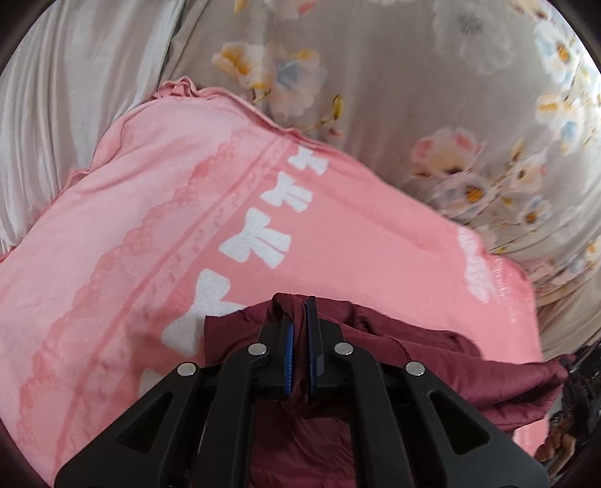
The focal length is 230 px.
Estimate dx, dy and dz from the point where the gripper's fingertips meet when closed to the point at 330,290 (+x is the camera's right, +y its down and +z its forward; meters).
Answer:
(0.047, 0.036, 0.210)

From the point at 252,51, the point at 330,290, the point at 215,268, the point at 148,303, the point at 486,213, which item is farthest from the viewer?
the point at 486,213

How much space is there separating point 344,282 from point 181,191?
1.016 ft

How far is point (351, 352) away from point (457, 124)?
58.3cm

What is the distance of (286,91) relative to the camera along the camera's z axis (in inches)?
18.83

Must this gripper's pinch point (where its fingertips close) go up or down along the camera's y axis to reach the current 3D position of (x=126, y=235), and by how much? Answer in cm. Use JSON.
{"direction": "up", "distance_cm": 4.5}

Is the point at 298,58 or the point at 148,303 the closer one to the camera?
the point at 148,303

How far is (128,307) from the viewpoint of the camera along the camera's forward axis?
8.03 inches

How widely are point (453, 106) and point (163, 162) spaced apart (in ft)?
2.030

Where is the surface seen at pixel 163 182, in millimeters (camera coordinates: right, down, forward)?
(-232, -104, 334)

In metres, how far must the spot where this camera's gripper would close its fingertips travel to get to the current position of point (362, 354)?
0.062

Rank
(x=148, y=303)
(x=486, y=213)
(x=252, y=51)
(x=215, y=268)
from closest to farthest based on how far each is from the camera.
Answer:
1. (x=148, y=303)
2. (x=215, y=268)
3. (x=252, y=51)
4. (x=486, y=213)

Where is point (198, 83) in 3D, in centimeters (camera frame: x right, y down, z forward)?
(-26.9, -42.3, 46.1)

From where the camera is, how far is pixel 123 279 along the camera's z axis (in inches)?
8.69

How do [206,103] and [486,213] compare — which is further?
[486,213]

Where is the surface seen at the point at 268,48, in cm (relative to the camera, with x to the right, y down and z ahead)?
(-7.2, -45.0, 38.9)

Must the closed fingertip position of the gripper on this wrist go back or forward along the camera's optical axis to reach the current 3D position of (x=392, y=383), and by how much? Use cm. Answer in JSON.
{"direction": "back", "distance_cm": 6.7}

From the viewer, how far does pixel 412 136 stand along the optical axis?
477mm

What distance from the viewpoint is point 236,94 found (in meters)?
0.499

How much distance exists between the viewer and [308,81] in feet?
1.462

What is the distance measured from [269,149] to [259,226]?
223mm

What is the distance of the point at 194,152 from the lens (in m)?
0.365

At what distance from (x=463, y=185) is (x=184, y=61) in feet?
2.702

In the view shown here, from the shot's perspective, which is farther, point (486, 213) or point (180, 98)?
point (486, 213)

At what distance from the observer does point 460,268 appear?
0.529 metres

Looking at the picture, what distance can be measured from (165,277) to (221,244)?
3.76 inches

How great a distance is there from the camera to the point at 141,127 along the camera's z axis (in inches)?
13.43
